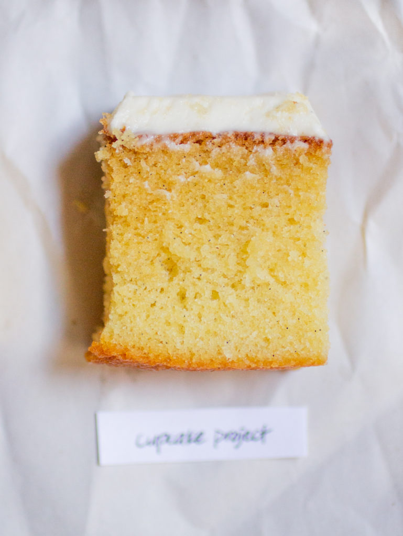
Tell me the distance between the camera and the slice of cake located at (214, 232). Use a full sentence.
Looking through the camera, the slice of cake located at (214, 232) is about 14.0 centimetres away.

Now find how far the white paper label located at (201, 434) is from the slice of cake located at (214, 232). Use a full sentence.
The slice of cake located at (214, 232) and the white paper label located at (201, 434) are 5.3 centimetres apart.

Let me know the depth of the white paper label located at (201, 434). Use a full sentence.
The depth of the white paper label located at (201, 434) is 15.8 centimetres.

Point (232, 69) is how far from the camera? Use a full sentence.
From the look of it, point (232, 69) is 15.6 centimetres from the camera.

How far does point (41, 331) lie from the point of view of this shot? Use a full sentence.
Seen from the camera, point (41, 331) lies at a depth of 15.4 centimetres.

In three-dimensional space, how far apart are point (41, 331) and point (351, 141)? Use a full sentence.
Taking depth into account, point (41, 331) and point (351, 141) are 9.0 centimetres apart.

